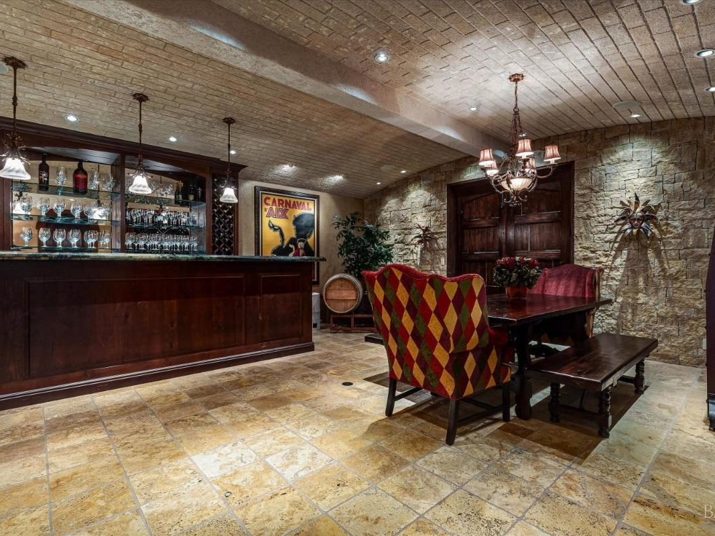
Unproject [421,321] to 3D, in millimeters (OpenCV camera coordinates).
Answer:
(379, 318, 2209)

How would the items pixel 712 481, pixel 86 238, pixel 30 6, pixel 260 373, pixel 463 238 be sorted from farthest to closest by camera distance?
1. pixel 463 238
2. pixel 86 238
3. pixel 260 373
4. pixel 30 6
5. pixel 712 481

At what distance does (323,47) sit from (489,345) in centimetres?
271

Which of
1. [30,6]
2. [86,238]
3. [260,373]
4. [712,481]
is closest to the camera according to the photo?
[712,481]

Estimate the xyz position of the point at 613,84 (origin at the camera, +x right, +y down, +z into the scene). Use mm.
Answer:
(2430, -1742, 3480)

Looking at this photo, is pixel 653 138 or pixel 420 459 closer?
pixel 420 459

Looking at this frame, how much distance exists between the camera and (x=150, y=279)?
11.6 ft

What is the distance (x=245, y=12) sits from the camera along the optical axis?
108 inches

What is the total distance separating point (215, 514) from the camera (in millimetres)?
1637

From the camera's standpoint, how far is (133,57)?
335cm

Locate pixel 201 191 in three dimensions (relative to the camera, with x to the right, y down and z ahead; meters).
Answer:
(-2.33, -1.15, 5.75)

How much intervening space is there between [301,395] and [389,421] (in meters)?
0.87

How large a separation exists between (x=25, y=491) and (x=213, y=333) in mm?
2126

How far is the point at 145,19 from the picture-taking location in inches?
99.0

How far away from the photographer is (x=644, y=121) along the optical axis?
431 centimetres

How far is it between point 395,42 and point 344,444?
9.87ft

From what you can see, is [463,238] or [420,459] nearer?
[420,459]

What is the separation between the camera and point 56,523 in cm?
161

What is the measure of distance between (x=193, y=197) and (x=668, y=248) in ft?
20.6

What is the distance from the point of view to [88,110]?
167 inches

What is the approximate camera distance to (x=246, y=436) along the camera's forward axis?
2.39m

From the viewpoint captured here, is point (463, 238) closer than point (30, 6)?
No

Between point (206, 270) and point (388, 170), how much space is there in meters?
3.91
